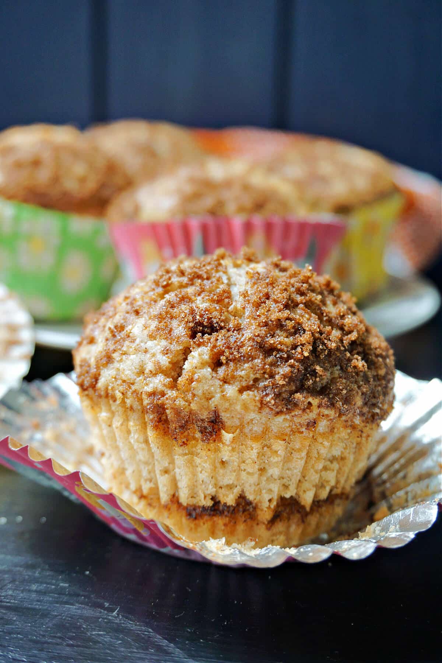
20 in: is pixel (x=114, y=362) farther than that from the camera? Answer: No.
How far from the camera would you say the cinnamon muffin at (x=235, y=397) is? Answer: 8.7 in.
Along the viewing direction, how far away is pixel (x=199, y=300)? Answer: 9.2 in.
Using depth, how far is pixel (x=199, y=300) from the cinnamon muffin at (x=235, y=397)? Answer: 1.0 in.
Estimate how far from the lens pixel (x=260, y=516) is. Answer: 9.3 in.
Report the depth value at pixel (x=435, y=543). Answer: 9.4 in.
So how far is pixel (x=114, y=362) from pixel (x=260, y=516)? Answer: 1.9 in.
